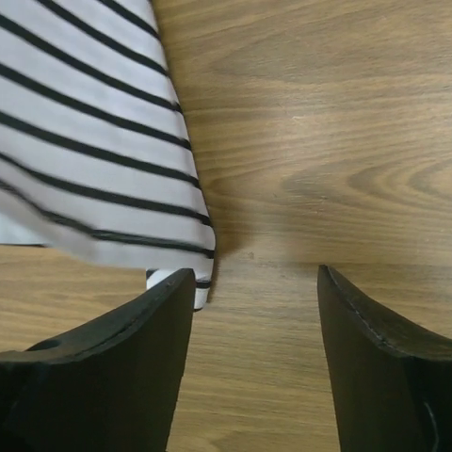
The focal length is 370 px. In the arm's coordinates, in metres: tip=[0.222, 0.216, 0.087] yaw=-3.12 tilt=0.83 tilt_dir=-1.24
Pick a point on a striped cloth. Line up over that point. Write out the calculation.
Striped cloth: at (129, 188)
Spot straight below the gripper: (294, 253)
Offset right in the picture ~ -0.092 m
Offset up in the picture ~ 0.037 m
Picture right, in the arm's axes = (cos(yaw), sin(yaw)) = (cos(-3.12), sin(-3.12)) = (-1.000, -0.022)
Picture up, in the arm's axes = (-sin(yaw), cos(yaw)) = (0.022, -1.000)
Move = offset right * picture right + offset up * picture up = -0.092 * (-1.000, -0.022) + 0.037 * (0.022, -1.000) = (0.093, -0.035) m
Target = tip + move = (0.222, 0.216) + (0.093, -0.035) = (0.315, 0.181) m
Length of the move = sqrt(0.093**2 + (-0.035)**2) = 0.099 m
Lined up to begin with (within 0.02 m)? 0.099 >= 0.02, so no
